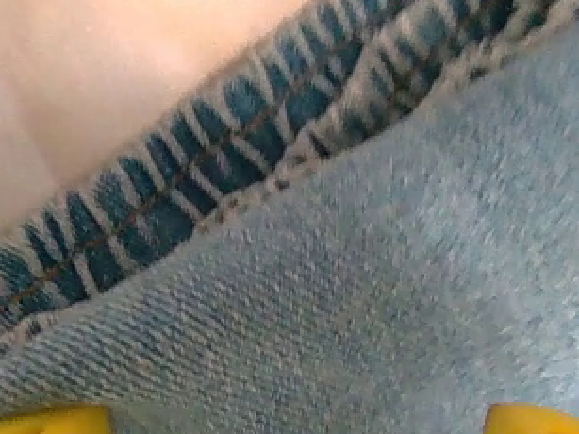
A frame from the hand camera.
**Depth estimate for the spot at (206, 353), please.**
About 106 mm.

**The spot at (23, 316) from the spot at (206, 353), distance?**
Straight line: 33 mm.

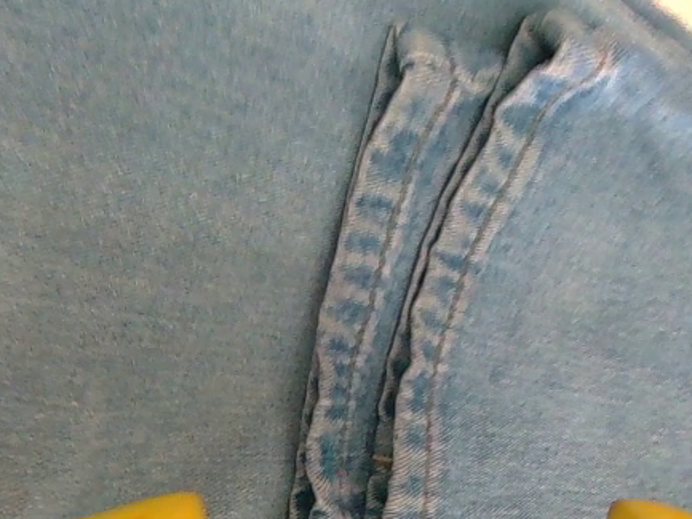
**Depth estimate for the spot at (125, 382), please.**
About 161 mm.

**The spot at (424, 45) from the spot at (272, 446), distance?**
Straight line: 120 mm.

